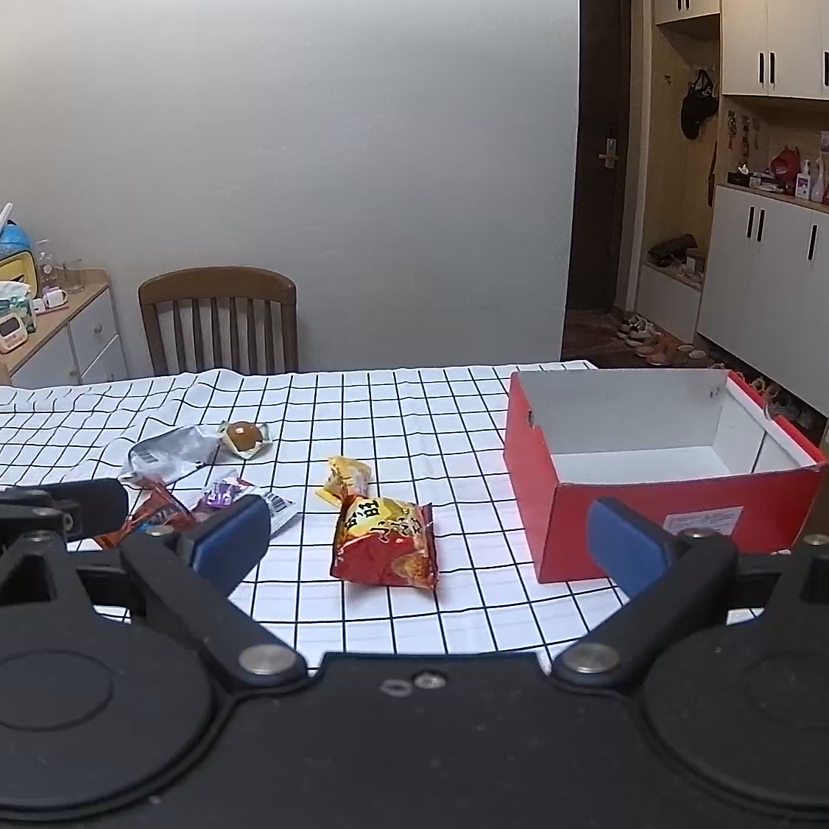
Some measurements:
The width of the yellow-and-red snack packet at x=383, y=541 is 81 millimeters.
Looking through the camera, the red box at x=682, y=445 is about 627 millimeters away.
Measured from the camera, the small yellow packet at x=351, y=478 is 529 millimeters away.
The estimated depth of the yellow-and-red snack packet at x=383, y=541 from the camera is 416 millimeters.
